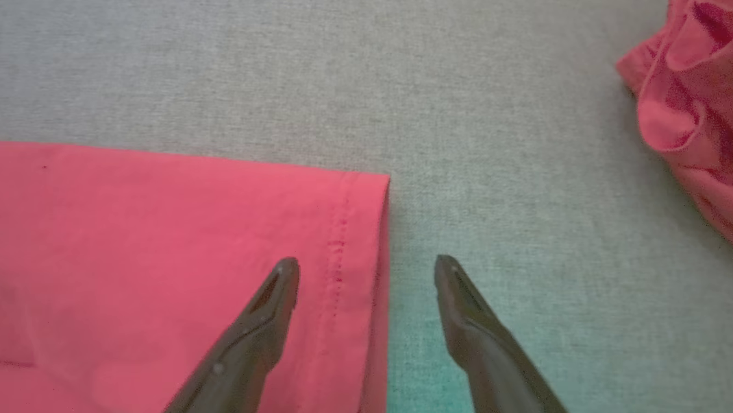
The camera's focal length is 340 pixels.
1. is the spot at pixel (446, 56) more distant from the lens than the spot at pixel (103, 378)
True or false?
true
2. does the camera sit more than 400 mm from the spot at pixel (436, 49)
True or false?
false
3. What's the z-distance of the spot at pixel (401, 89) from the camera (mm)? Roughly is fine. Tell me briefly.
Somewhere near 169 mm.
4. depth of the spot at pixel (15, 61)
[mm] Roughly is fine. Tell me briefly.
165 mm from the camera.
